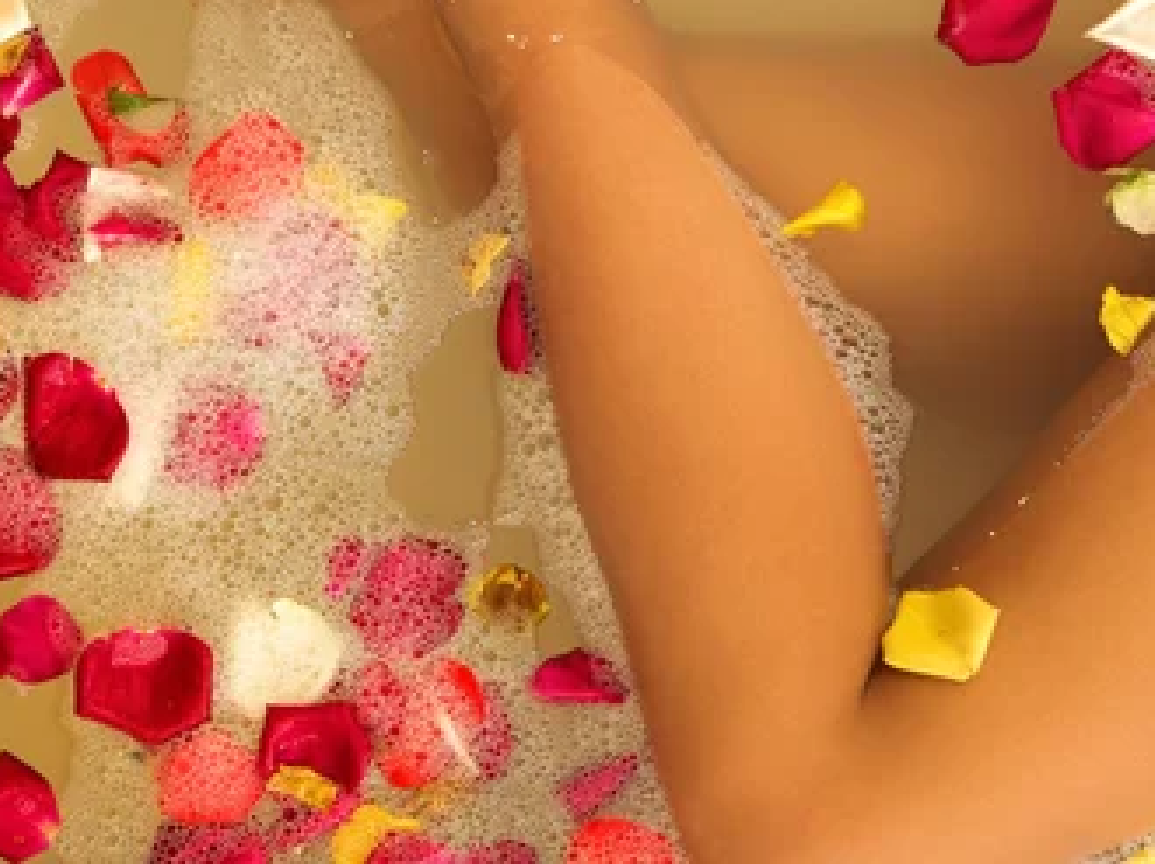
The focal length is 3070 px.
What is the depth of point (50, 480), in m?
1.095
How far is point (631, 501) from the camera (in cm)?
101.9
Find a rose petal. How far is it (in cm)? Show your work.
Location: (145, 683)
Opposite edges: (75, 683), (211, 683)
Span in the image = 211 − 75 = 136 px
Real span ≈ 4.8 cm
Depth = focal length × real span / span in the image = 3070 × 4.8 / 136 = 108.4 cm
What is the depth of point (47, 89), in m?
1.106
